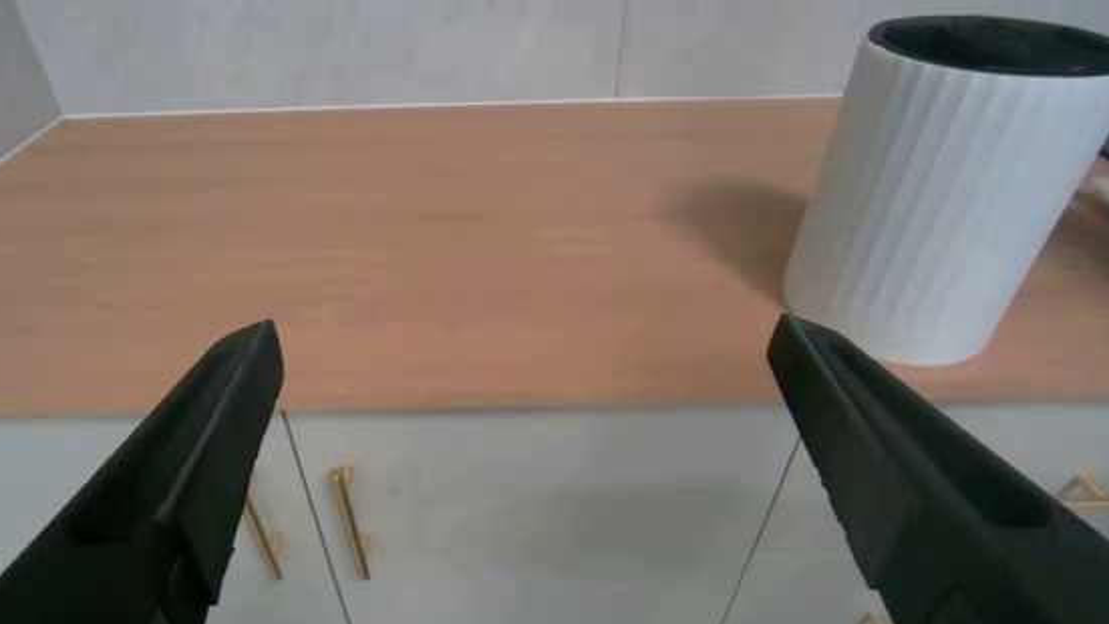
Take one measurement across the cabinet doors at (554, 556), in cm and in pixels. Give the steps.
True size: about 41.2 cm
Edges: (325, 558), (748, 556)
Size in the image = sqrt((748 - 325)^2 + (558 - 556)^2) = 423 px
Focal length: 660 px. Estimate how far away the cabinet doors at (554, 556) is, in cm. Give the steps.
Depth = focal length * true size / size in the image = 660 * 41.2 / 423 = 64.3 cm
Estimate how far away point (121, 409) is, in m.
0.463
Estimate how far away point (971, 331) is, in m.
0.447
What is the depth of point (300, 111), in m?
0.932
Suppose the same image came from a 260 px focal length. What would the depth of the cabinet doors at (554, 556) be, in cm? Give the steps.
Depth = focal length * true size / size in the image = 260 * 41.2 / 423 = 25.3 cm
